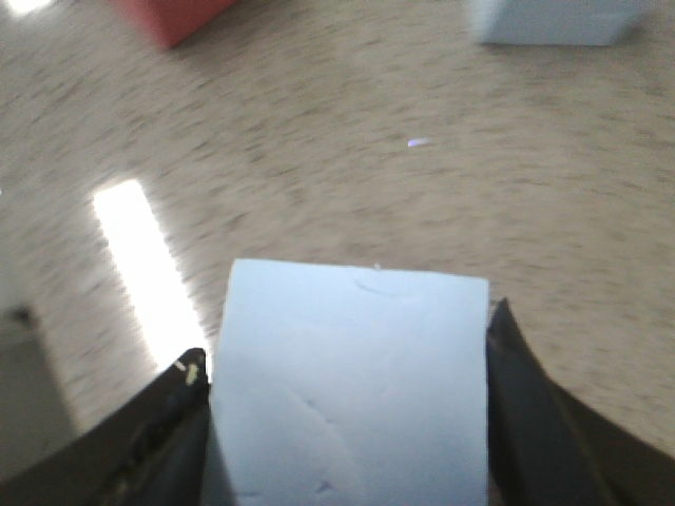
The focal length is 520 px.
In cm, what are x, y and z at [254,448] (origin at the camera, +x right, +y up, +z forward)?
(-1.6, -4.3, 10.8)

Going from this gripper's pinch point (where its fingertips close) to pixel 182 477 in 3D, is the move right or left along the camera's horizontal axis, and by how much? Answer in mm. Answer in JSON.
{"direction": "left", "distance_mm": 30}

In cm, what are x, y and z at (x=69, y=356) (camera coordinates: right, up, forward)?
(-8.8, -3.9, 17.5)

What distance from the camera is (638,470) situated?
0.066m

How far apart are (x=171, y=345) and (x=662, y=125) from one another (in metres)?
0.219

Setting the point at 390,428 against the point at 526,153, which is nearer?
the point at 390,428

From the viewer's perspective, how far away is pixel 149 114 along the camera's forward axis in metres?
0.198

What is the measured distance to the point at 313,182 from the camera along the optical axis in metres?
0.197

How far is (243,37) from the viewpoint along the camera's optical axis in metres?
0.210

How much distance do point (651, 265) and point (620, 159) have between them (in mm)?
45

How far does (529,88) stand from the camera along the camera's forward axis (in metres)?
0.221

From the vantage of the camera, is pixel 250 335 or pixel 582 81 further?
pixel 582 81

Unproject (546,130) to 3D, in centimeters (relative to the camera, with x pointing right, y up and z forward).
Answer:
(8.8, 4.6, 21.7)

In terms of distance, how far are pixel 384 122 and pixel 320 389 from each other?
0.418ft

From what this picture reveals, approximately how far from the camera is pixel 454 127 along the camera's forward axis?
21.2cm

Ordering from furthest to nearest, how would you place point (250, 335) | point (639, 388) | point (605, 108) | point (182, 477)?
1. point (605, 108)
2. point (639, 388)
3. point (250, 335)
4. point (182, 477)

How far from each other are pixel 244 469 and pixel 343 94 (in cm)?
14.9

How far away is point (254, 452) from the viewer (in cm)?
10.8

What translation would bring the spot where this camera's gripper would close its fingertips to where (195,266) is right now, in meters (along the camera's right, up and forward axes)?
(-0.052, 0.023, 0.068)

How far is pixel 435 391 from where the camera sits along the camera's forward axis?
0.112 m

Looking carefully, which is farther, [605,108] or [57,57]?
[605,108]

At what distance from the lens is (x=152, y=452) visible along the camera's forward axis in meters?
0.081

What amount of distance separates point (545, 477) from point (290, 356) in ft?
0.179

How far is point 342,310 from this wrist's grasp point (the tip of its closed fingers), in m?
0.016

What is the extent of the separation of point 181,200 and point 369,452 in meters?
0.120

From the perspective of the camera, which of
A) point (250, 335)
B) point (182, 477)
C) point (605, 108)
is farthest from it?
point (605, 108)

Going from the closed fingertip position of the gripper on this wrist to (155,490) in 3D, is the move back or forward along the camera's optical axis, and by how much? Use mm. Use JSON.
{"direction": "back", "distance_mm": 35}
